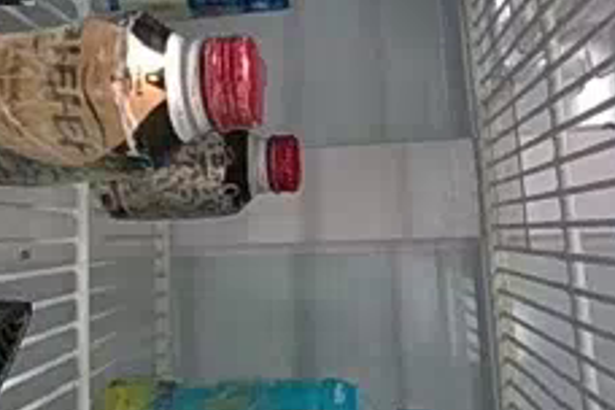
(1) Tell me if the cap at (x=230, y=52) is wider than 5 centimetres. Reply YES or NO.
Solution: NO
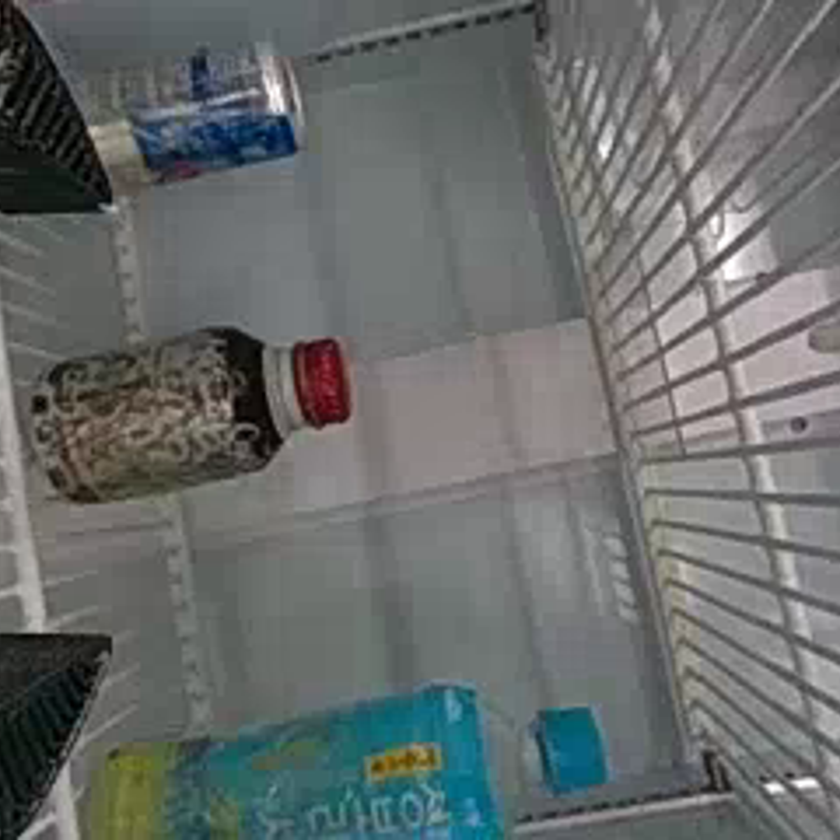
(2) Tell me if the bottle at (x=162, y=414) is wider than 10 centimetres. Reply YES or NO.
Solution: NO
